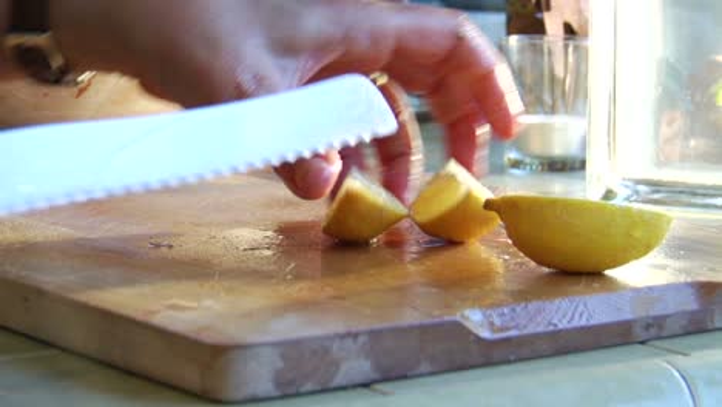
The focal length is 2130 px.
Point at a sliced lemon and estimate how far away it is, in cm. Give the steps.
Pixel: (579, 232)
Endpoints: (485, 205), (662, 239)
Span in pixels = sqrt((662 - 485)^2 + (239 - 205)^2) = 180 px
Physical span: about 8.1 cm
Distance = focal length * physical span / span in pixels = 2130 * 8.1 / 180 = 95.8 cm
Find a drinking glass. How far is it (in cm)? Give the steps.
Pixel: (548, 102)
Endpoints: (548, 36), (549, 170)
Span in pixels = sqrt((549 - 548)^2 + (170 - 36)^2) = 134 px
Physical span: about 9.2 cm
Distance = focal length * physical span / span in pixels = 2130 * 9.2 / 134 = 146.2 cm
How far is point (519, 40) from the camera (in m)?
1.458
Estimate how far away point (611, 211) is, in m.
0.954
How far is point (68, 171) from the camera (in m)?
0.880
